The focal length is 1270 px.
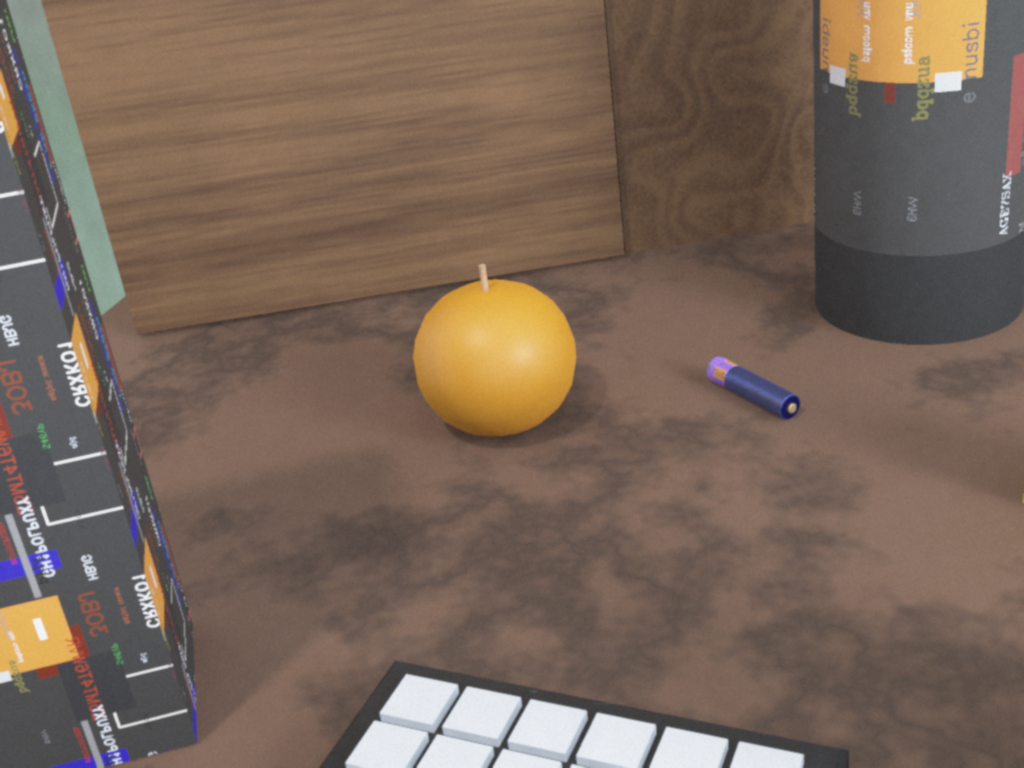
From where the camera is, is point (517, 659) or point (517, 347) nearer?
point (517, 659)

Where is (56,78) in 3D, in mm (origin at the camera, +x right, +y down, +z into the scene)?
(-348, -233, 968)

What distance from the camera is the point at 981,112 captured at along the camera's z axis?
47.8 cm

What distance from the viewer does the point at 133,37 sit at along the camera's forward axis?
0.56 m

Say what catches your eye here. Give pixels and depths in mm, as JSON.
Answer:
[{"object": "battery", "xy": [754, 388], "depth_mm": 492}]

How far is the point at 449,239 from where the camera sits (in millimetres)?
622

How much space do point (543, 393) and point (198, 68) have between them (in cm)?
23.1

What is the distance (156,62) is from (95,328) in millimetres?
256

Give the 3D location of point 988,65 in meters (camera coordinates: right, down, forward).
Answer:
(0.177, -0.118, 0.470)

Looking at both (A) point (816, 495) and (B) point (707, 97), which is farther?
(B) point (707, 97)

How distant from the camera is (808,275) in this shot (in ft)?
1.96

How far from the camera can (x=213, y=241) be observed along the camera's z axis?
60.7 centimetres

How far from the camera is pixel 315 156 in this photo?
59.5 centimetres

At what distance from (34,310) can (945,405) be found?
1.091 ft

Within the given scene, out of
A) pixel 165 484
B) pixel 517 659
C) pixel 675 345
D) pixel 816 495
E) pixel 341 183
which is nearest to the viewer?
pixel 517 659

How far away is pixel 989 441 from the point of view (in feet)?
1.50

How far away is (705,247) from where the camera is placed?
642 mm

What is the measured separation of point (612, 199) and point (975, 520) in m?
0.27
